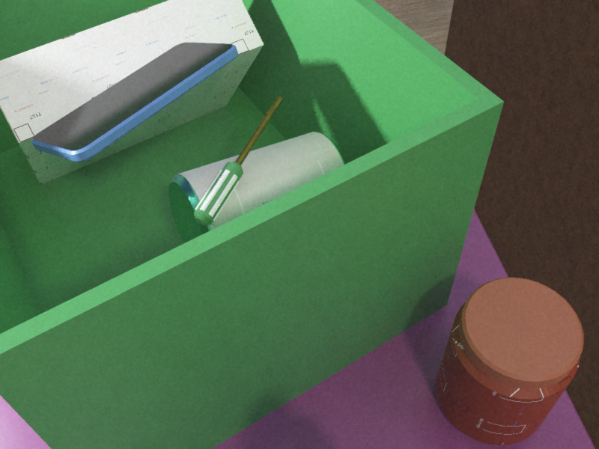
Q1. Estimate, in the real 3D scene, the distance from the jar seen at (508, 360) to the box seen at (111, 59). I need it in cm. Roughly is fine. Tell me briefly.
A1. Roughly 36 centimeters.

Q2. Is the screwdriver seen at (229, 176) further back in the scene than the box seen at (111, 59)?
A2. No.

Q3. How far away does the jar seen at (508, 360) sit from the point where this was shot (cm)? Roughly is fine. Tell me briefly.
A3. Depth: 39 centimeters.

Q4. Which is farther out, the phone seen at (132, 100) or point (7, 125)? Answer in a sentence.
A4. Point (7, 125) is the farther one.

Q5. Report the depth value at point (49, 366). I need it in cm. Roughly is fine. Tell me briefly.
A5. Somewhere near 30 centimeters.

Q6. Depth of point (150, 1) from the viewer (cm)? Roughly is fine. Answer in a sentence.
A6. That's 64 centimeters.

